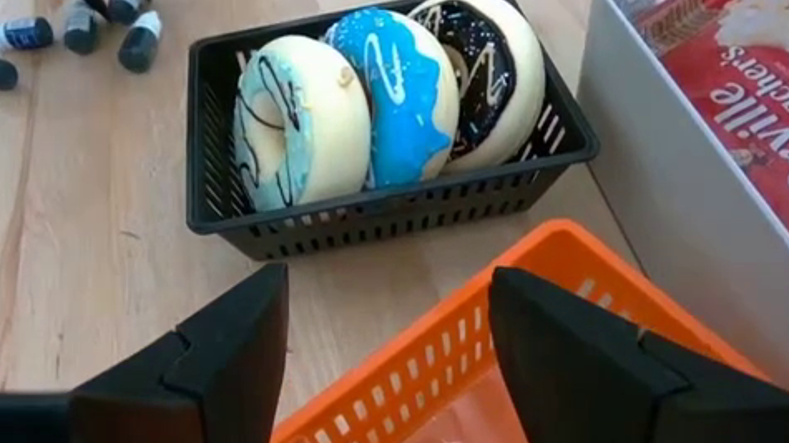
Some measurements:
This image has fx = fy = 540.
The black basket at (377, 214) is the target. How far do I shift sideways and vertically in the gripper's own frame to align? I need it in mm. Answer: It's 5 mm right and 25 mm down in the gripper's frame.
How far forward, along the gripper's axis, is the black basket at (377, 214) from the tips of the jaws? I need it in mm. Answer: 96 mm forward.
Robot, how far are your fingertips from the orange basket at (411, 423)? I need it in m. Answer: Approximately 0.098 m.
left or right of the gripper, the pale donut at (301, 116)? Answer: For the pale donut at (301, 116), it's left.
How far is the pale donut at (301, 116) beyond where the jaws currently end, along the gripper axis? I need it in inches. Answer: Approx. 3.8 in.
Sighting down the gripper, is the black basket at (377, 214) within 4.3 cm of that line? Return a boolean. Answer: true
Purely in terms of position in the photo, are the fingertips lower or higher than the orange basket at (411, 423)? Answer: In the photo, the fingertips appear higher than the orange basket at (411, 423).
